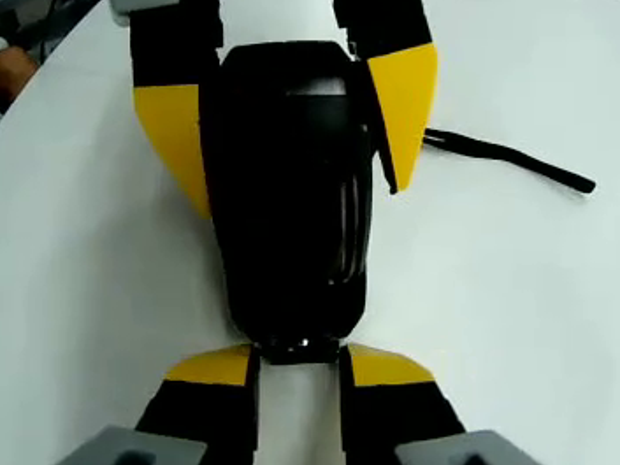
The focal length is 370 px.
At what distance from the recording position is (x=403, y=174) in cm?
11.4

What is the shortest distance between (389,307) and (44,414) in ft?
0.49

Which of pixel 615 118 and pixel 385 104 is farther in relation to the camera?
pixel 615 118

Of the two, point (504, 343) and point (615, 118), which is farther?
point (615, 118)

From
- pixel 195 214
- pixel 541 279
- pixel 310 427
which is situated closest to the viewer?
pixel 310 427

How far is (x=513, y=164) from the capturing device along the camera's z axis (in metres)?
0.18

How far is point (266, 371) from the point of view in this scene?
0.13m

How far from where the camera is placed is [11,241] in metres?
0.16

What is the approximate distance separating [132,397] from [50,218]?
11.2cm

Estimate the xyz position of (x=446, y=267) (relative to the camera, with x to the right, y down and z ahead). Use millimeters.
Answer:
(57, 16, 147)

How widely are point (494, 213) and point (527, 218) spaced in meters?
0.02

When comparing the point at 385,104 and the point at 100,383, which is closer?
the point at 385,104

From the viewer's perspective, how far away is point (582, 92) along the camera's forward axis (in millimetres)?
214

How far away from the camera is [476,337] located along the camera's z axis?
0.426ft

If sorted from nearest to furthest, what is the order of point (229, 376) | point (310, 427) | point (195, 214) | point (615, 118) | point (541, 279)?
point (229, 376) < point (310, 427) < point (541, 279) < point (195, 214) < point (615, 118)

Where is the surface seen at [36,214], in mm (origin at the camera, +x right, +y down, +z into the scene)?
(-154, -3, 169)

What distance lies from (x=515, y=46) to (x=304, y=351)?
0.29 m

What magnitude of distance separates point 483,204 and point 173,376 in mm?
149

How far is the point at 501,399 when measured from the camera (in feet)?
0.38

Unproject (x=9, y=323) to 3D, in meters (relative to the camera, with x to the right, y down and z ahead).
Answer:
(-0.143, 0.052, 0.133)

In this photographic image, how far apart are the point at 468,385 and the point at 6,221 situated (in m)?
0.25

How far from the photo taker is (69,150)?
19.7 centimetres

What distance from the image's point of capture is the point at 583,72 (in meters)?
0.23
